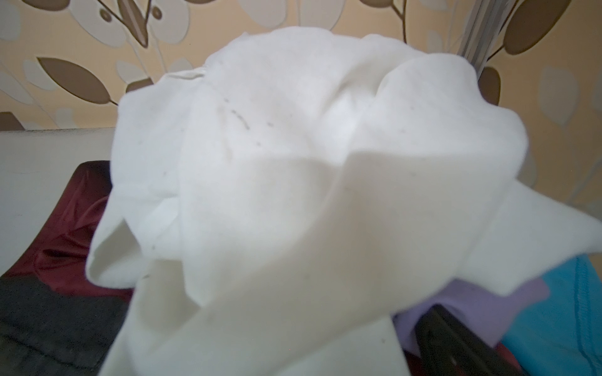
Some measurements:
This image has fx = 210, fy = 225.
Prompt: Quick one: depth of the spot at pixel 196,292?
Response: Approximately 6.9 centimeters.

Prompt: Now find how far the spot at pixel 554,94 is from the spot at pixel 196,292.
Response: roughly 43.6 centimeters

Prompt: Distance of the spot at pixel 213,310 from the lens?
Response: I'd estimate 6.0 centimeters.

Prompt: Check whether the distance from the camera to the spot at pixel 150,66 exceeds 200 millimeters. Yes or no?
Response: Yes.

